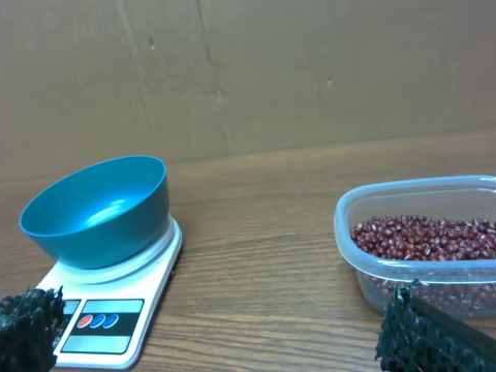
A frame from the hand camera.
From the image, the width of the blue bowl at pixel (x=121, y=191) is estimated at 5 inches.
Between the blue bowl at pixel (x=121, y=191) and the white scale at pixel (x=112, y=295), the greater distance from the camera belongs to the blue bowl.
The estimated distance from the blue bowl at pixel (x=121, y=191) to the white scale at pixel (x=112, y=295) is 6 inches.
